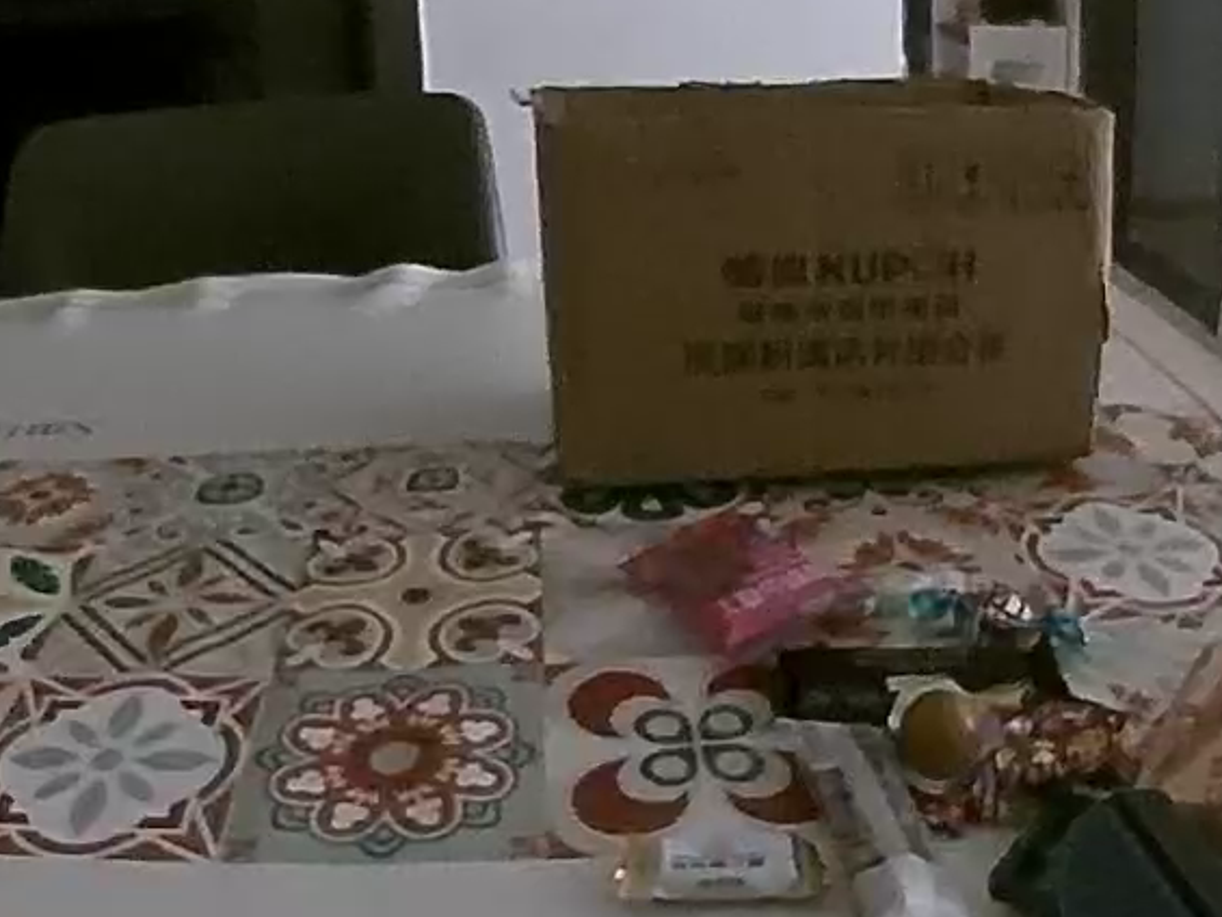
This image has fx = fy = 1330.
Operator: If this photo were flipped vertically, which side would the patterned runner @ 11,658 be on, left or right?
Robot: left
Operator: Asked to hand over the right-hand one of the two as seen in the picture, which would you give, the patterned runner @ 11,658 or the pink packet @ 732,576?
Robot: the pink packet
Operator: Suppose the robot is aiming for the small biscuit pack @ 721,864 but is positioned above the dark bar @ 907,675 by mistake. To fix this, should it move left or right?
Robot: left
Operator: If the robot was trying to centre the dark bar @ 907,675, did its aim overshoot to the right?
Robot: no
